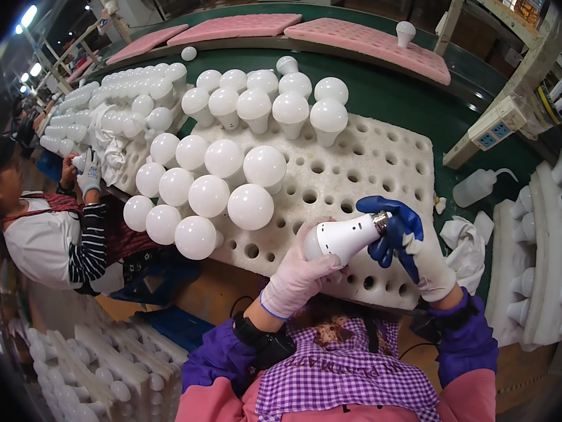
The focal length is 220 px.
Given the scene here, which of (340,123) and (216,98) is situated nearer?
(340,123)

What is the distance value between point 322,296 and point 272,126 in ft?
1.251

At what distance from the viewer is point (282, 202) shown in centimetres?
37.7

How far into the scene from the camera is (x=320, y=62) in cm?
57.5

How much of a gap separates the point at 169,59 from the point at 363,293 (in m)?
1.310

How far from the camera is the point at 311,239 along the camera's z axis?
27.1cm

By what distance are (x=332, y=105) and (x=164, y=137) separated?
32.2cm

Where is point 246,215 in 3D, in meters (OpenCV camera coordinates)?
(-0.047, 0.006, 0.295)

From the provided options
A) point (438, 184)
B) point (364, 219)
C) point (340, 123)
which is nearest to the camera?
point (364, 219)

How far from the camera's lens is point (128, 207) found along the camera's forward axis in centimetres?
31.9

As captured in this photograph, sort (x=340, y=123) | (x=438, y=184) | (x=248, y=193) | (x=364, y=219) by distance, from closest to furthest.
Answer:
(x=364, y=219) → (x=248, y=193) → (x=340, y=123) → (x=438, y=184)

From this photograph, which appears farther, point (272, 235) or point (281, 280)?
point (272, 235)

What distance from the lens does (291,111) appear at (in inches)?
13.54

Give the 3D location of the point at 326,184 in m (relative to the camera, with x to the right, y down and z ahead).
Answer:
(0.080, -0.047, 0.375)

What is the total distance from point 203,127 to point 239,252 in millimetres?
303

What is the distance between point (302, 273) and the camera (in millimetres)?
251

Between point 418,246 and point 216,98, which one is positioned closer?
point 418,246

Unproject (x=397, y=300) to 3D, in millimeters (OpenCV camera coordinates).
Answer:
(196, 154, 307)

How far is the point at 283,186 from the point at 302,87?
0.641 feet

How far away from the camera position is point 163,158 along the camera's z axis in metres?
0.361

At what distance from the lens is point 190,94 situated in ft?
1.270

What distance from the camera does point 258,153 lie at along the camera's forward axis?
1.023 ft

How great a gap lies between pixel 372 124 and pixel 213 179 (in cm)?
33.9
